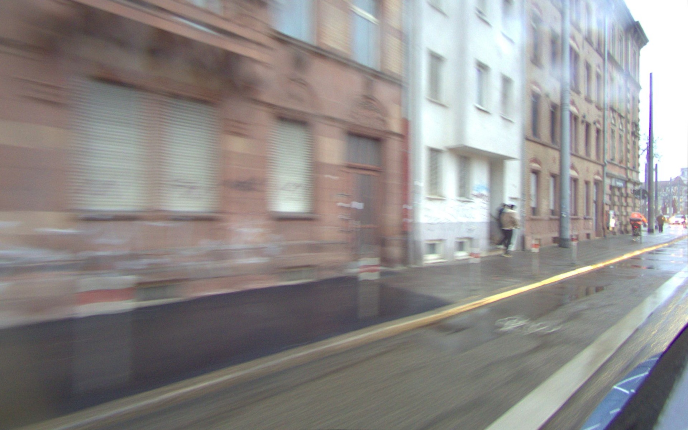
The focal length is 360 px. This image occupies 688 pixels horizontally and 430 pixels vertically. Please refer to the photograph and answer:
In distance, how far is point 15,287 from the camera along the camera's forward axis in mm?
4482

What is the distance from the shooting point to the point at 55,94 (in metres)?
4.78

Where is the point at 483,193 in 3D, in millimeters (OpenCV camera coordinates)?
(5054, -598, 12452)

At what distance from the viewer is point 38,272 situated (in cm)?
468

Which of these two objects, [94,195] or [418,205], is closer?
[94,195]

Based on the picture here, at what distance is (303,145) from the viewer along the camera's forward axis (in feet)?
25.7

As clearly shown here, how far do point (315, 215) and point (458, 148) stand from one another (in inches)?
237

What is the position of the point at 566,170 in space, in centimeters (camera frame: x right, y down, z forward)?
(996, -171, 1563)

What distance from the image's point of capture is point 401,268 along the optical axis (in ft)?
29.4

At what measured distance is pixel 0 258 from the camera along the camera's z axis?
14.7 ft

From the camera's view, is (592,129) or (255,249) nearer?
(255,249)

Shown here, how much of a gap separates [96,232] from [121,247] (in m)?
0.39

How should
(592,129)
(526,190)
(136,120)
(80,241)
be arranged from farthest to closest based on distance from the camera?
(592,129) → (526,190) → (136,120) → (80,241)

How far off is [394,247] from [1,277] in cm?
746

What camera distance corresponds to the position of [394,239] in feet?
30.6

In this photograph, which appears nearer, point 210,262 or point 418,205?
point 210,262

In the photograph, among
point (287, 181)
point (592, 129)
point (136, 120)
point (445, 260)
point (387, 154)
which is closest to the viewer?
point (136, 120)

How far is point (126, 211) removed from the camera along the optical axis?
5519 mm

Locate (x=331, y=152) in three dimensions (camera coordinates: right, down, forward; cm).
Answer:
(-17, -126, 801)

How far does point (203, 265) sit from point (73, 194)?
6.87 ft

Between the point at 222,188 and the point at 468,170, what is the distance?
863 centimetres

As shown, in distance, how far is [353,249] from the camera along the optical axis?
10912 millimetres

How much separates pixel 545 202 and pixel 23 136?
17724 mm
